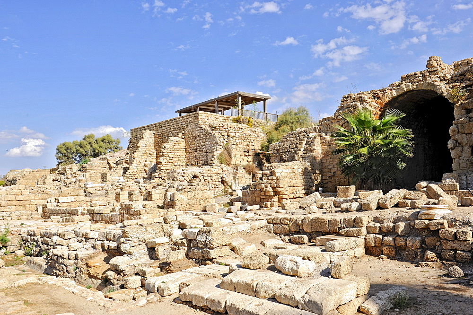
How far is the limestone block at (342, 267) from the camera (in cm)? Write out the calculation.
Opposite edges: (330, 267), (352, 267)
True size: about 29.8 cm
Size in pixels = 352 - 330 = 22 px
Focal length: about 360 px
Depth = focal length * true size / size in pixels = 360 * 29.8 / 22 = 487.6 cm
